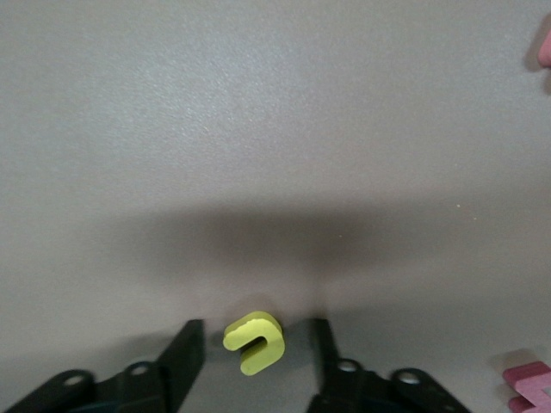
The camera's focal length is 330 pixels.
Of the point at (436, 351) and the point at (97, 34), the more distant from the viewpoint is the point at (436, 351).
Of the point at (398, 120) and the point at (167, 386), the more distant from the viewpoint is the point at (398, 120).
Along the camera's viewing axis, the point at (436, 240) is 153 mm out.
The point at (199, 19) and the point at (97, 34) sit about 41 mm from each other.
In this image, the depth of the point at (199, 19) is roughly 134 mm.
